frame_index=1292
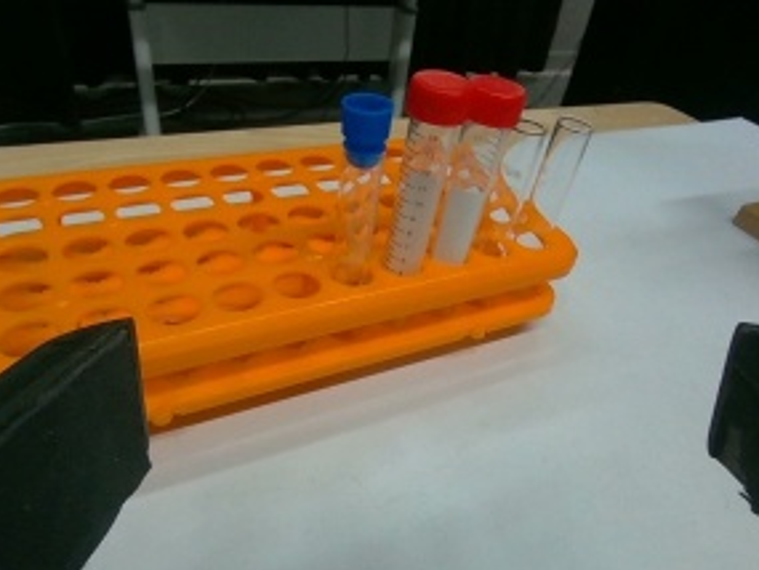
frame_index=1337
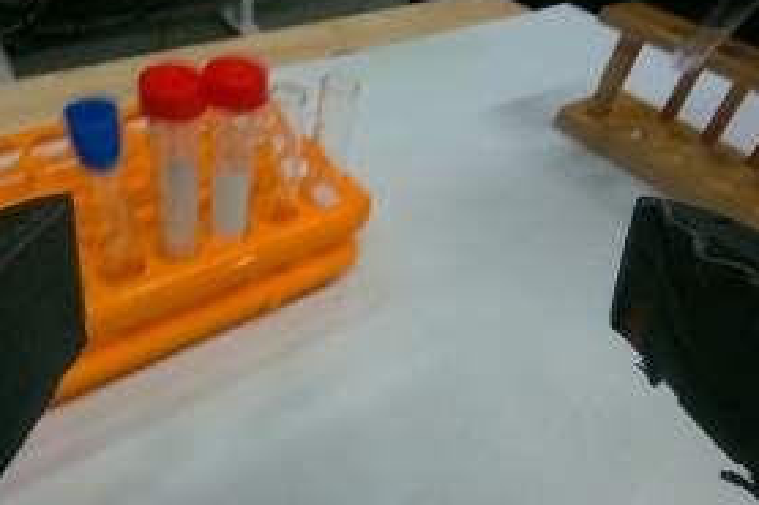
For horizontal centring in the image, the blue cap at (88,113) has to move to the right.
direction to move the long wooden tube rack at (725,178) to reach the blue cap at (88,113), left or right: left
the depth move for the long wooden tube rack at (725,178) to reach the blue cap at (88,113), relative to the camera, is closer
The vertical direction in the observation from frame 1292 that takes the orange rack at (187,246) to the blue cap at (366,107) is up.
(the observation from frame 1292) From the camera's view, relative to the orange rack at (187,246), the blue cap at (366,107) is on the right.
